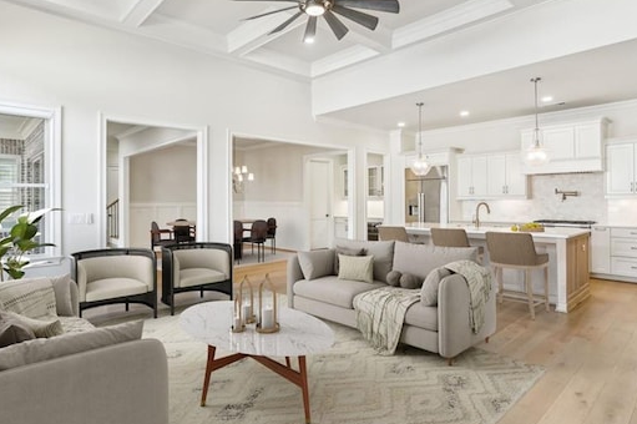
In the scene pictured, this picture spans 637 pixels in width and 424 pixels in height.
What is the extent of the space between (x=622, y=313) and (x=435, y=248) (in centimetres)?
242

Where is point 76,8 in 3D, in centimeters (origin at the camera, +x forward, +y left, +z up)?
(403, 254, 213)

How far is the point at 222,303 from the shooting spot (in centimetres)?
308

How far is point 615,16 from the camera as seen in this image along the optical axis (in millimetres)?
3679

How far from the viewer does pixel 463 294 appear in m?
3.10

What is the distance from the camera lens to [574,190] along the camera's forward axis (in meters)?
6.77

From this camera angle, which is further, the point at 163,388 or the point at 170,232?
the point at 170,232

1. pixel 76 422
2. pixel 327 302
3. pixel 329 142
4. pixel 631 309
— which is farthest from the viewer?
pixel 329 142

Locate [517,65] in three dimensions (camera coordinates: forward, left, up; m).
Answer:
(4.33, -2.15, 1.59)

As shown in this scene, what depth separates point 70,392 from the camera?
142cm

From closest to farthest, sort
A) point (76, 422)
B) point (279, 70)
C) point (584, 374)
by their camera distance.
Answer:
point (76, 422) → point (584, 374) → point (279, 70)

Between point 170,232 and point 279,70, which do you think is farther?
point 170,232

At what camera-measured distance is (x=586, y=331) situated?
3841mm

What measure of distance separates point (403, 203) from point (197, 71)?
4922 mm

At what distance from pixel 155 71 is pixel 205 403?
404 cm

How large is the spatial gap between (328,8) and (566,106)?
513cm

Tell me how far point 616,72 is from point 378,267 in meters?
3.67

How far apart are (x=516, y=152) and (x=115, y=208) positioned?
8.62 metres

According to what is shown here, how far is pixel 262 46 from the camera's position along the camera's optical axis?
5535 millimetres

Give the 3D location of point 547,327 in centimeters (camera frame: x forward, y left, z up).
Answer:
(394, -224, -113)

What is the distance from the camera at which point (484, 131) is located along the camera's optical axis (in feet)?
25.5

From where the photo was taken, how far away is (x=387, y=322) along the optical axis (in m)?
3.25
